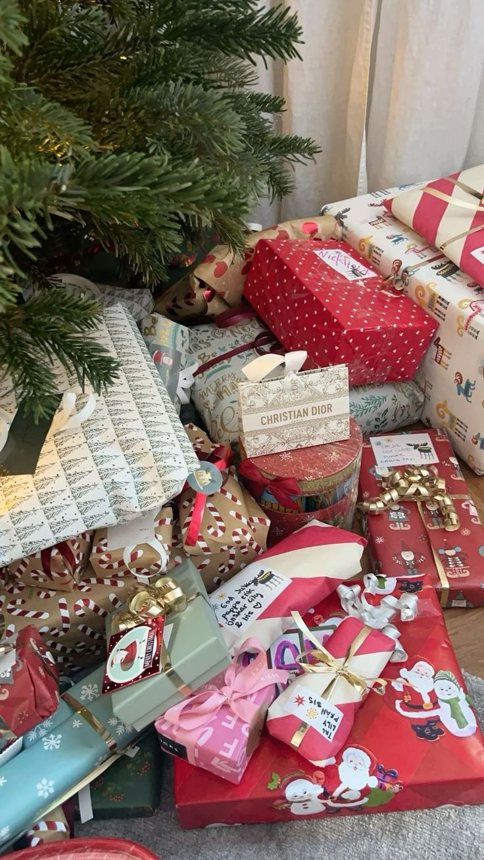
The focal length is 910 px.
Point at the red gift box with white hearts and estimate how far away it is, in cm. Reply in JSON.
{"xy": [337, 310], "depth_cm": 138.4}
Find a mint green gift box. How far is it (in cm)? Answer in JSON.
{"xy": [183, 653], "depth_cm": 106.3}
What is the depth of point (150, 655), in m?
1.064
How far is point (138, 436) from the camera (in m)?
1.143
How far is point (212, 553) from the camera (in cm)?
121.8
